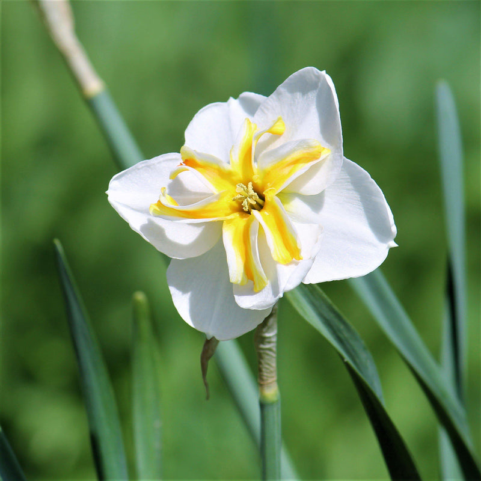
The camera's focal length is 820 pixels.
[request] Ignore everything else; how wide is the overlapping petal at (x=306, y=123)?
[reply] Looks like 0.023 m.
[request] Give the depth of the overlapping petal at (x=306, y=123) relative to the camera.
[reply] Its depth is about 0.229 m.
[request] What depth would a depth sensor at the camera report for the narcissus bloom at (x=257, y=204)?
[reply] 0.230 m from the camera.
